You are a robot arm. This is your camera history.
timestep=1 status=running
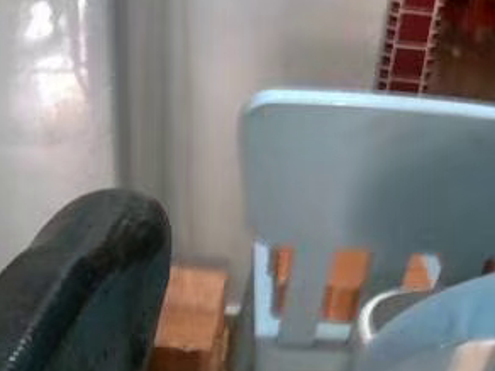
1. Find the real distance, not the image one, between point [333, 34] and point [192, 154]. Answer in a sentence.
The segment joining point [333, 34] and point [192, 154] has a length of 29.4 cm.
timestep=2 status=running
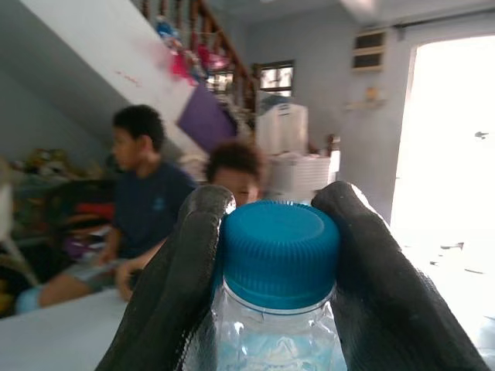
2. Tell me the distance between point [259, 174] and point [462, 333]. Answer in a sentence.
The vector from point [259, 174] to point [462, 333] has a length of 83.8 cm.
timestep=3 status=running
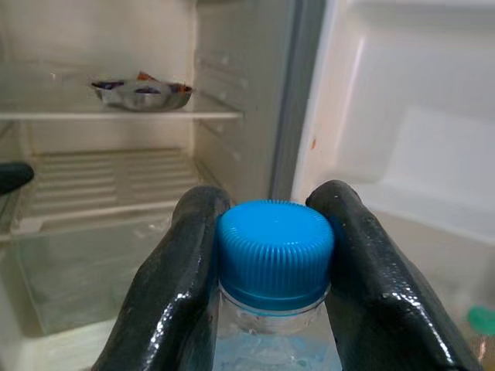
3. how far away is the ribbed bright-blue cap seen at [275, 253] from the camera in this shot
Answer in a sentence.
Measured from the camera, the ribbed bright-blue cap seen at [275, 253] is 6.6 cm away.
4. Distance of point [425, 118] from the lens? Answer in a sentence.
Seen from the camera, point [425, 118] lies at a depth of 32.5 cm.
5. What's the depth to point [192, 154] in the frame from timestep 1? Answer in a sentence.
Point [192, 154] in the frame from timestep 1 appears at a camera distance of 111.3 cm.
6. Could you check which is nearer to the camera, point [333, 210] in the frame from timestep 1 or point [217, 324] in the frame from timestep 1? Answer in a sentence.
When point [333, 210] in the frame from timestep 1 and point [217, 324] in the frame from timestep 1 are compared by distance to the camera, the closer is point [333, 210] in the frame from timestep 1.
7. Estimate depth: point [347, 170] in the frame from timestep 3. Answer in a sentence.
From where the picture was taken, point [347, 170] in the frame from timestep 3 is about 37.4 cm away.
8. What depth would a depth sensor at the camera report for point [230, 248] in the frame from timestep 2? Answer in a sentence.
Seen from the camera, point [230, 248] in the frame from timestep 2 lies at a depth of 7.2 cm.
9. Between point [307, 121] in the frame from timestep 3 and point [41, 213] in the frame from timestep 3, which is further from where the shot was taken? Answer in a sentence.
Of the two, point [41, 213] in the frame from timestep 3 and point [307, 121] in the frame from timestep 3, the farther is point [41, 213] in the frame from timestep 3.
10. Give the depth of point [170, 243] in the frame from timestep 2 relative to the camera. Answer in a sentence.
In camera coordinates, point [170, 243] in the frame from timestep 2 has a depth of 6.9 cm.
